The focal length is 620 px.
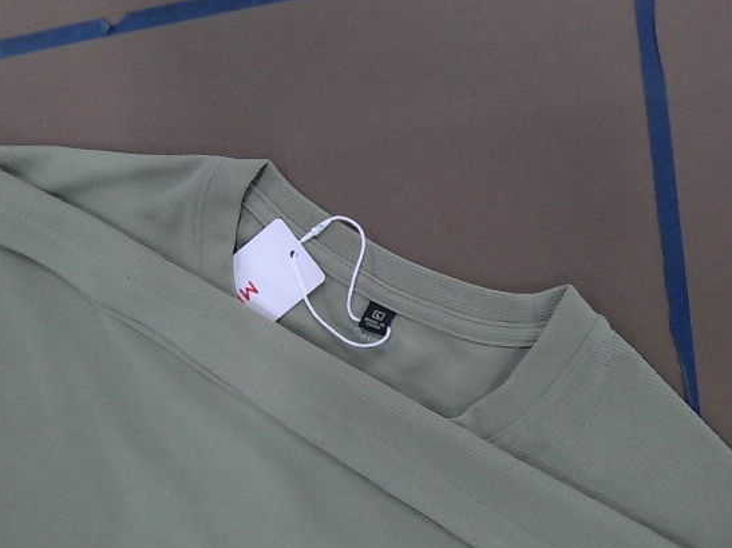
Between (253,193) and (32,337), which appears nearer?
(253,193)

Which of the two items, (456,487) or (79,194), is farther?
(79,194)

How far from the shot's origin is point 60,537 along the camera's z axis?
0.34m

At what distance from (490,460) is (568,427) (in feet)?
0.14

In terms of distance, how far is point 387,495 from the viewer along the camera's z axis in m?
0.32

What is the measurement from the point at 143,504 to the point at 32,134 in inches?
8.10

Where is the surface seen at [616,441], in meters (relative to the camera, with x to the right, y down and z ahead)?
(0.121, 0.081, 0.295)

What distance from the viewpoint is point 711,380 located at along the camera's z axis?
0.29 meters

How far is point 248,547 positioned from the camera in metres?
0.32

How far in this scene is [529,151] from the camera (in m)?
0.29

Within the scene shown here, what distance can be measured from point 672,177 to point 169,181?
0.25 meters

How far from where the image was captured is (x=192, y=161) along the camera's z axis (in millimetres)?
318

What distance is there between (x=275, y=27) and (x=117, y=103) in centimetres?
9.2

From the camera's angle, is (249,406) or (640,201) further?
(249,406)

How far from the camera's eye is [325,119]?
0.31 m

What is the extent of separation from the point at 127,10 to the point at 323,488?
0.27 m

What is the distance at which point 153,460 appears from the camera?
1.078ft

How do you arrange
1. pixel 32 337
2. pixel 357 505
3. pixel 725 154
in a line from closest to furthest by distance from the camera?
pixel 725 154 < pixel 357 505 < pixel 32 337

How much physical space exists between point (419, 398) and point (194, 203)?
0.15m

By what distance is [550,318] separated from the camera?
0.30m

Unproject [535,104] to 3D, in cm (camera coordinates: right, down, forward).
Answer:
(8.1, -8.1, 29.4)

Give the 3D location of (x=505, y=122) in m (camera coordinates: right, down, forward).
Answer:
(0.067, -0.073, 0.297)

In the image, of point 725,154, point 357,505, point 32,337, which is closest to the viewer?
point 725,154
